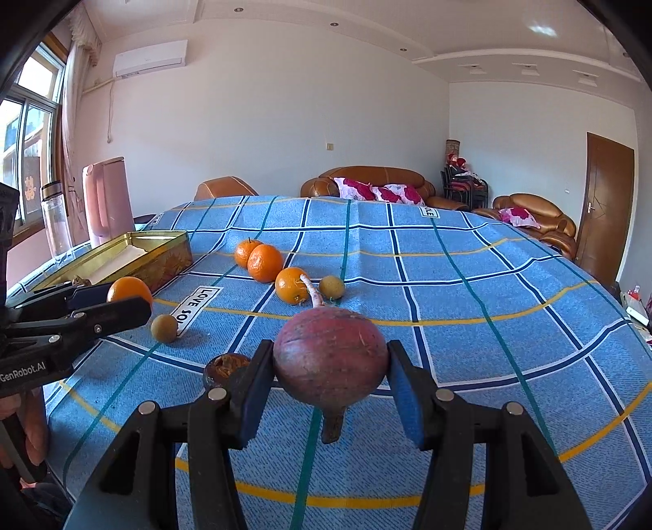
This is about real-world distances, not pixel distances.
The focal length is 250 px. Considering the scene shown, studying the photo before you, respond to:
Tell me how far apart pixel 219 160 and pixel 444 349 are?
8.810 ft

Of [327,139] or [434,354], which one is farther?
[327,139]

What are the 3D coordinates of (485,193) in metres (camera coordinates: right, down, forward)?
(2.522, -1.406, 3.281)

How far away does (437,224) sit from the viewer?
0.41 metres

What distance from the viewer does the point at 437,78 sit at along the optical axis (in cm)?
301.4

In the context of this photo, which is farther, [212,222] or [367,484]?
[212,222]

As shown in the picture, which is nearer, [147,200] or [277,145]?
[147,200]

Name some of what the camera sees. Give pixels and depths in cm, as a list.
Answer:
- reddish round fruit (330,363): 9.2 cm
- bench (489,285): 26.0 cm
- small round fruit (331,286): 25.6 cm
- tin box (163,261): 28.8 cm

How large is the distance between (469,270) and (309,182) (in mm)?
2645

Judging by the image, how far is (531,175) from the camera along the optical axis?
2597mm

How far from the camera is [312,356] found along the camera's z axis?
0.09 metres

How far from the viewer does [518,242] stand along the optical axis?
0.999 ft

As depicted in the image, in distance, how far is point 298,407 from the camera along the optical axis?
0.467 ft

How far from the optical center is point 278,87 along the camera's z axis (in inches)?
83.35

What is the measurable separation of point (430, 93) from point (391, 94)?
3.165 ft

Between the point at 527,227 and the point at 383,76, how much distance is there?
2822mm

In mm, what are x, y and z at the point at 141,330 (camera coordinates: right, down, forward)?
(-191, 51, 199)

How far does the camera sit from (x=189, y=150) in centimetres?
198.0
